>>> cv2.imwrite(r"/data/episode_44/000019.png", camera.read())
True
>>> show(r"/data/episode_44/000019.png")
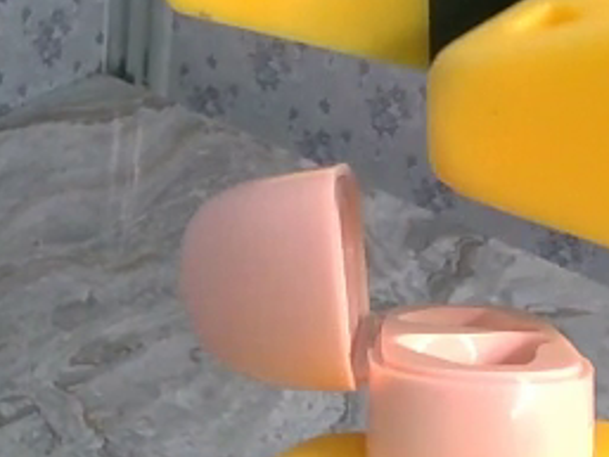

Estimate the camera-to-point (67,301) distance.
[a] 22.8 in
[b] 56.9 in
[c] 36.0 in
[a]
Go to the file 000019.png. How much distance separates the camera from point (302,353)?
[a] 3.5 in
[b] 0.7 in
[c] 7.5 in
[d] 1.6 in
[a]
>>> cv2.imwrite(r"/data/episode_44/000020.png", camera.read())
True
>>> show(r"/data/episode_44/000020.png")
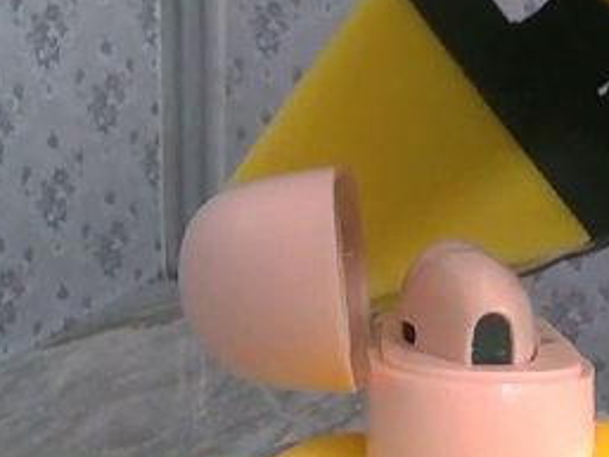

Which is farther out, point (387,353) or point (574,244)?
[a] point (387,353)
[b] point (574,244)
[b]
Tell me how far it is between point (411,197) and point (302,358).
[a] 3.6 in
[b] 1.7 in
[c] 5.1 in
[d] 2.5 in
[d]
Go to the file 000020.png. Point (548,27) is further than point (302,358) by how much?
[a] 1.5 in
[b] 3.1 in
[b]
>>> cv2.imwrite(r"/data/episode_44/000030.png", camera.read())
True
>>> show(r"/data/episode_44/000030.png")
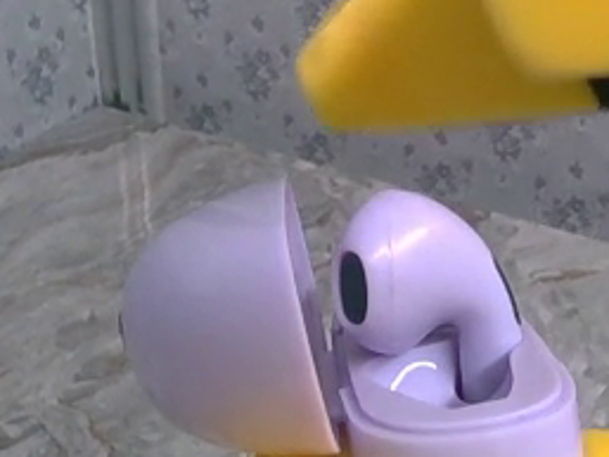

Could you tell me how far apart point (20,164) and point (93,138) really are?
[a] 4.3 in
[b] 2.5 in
[b]
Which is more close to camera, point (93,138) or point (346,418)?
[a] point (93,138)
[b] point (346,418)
[b]
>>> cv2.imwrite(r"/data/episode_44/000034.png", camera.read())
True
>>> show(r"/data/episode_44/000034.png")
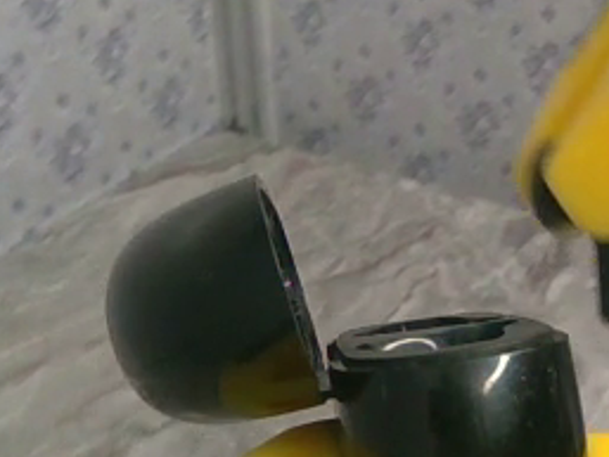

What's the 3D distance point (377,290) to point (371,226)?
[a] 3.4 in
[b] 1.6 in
[a]
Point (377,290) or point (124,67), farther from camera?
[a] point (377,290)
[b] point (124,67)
[b]
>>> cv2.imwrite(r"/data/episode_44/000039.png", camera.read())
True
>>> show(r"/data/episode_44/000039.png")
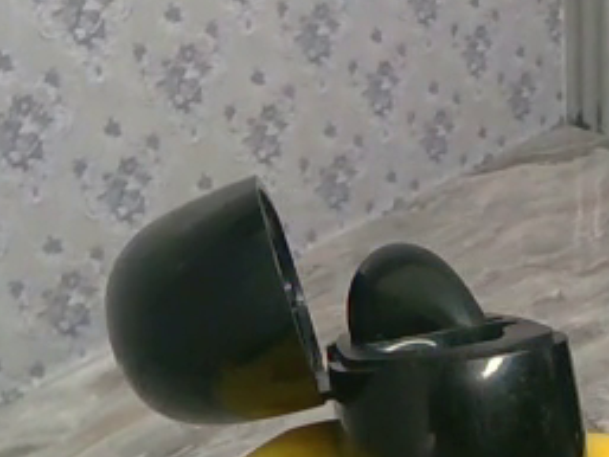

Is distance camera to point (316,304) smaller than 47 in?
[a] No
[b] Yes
[b]
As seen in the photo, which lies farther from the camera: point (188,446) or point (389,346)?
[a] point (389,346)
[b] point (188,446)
[b]
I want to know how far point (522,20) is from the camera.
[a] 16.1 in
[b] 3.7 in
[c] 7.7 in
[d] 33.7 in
[d]
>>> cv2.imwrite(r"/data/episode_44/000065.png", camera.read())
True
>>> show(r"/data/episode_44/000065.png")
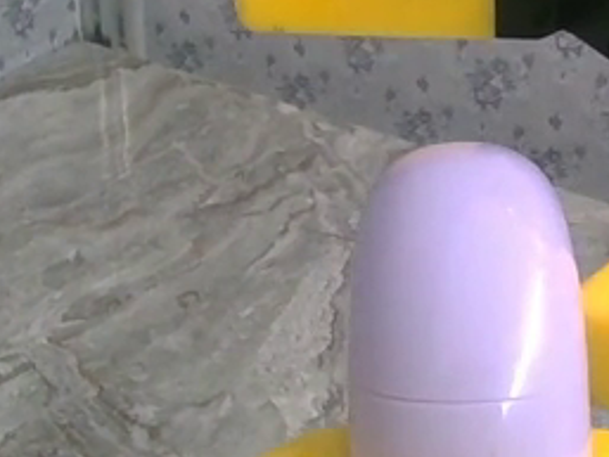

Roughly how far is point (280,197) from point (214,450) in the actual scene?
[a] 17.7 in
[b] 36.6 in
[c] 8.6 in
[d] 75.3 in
[c]
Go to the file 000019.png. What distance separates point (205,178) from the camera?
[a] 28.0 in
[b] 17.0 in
[a]
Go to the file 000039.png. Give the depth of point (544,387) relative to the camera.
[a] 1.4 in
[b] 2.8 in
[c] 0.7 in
[b]
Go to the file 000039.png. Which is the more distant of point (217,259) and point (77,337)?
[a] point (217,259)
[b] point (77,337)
[b]
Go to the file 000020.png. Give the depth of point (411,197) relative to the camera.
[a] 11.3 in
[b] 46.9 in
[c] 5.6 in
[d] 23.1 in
[c]
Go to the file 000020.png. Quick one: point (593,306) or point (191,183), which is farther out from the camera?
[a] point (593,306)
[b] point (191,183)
[b]
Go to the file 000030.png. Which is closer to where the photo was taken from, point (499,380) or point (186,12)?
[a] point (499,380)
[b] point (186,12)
[a]
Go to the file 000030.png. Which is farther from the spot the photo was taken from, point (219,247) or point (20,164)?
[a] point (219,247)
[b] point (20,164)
[b]
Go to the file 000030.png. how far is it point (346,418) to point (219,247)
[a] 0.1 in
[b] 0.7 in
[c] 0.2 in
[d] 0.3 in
[b]
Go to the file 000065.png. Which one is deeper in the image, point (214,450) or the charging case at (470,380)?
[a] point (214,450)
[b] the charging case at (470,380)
[a]
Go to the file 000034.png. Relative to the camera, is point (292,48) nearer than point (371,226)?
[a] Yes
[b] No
[b]
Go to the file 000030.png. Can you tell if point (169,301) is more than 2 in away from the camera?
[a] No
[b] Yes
[b]
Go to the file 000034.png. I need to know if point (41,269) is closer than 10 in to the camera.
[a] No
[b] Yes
[a]
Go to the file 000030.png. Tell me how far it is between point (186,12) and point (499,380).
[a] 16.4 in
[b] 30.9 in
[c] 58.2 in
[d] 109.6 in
[b]
